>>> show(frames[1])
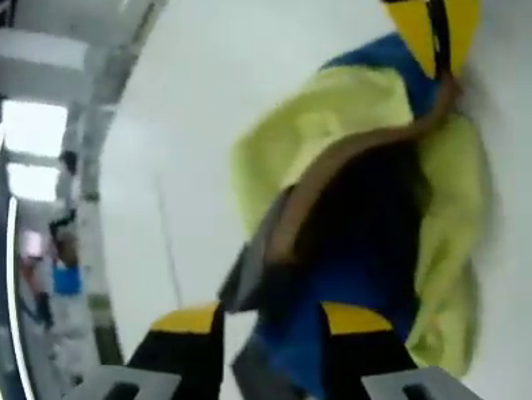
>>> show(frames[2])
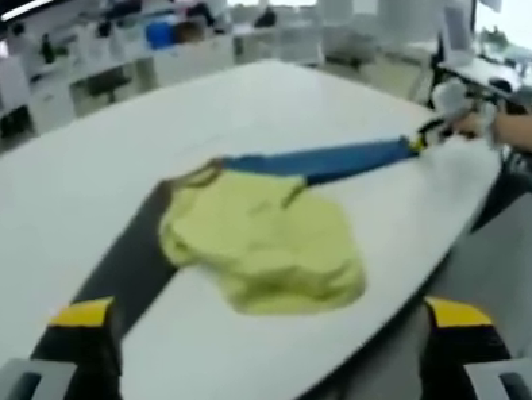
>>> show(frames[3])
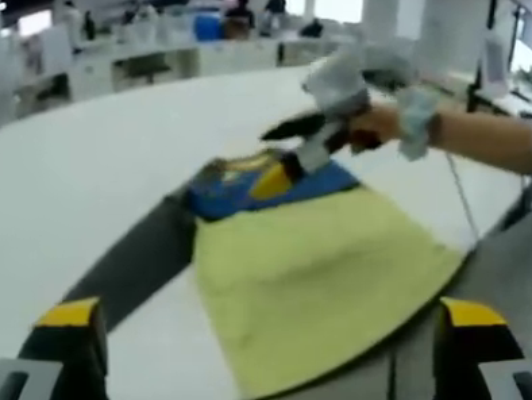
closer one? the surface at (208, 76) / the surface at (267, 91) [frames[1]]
The surface at (267, 91), I think.

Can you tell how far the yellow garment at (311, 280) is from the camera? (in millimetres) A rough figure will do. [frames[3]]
Approximately 360 millimeters.

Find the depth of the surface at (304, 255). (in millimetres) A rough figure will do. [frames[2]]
392 millimeters from the camera.

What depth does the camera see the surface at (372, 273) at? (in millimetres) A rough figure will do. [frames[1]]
It's roughly 138 millimeters from the lens.

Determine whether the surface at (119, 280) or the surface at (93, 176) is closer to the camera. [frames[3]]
The surface at (119, 280).

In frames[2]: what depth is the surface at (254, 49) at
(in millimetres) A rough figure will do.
2528 millimeters or so.

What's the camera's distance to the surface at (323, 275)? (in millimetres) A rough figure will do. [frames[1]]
About 156 millimeters.

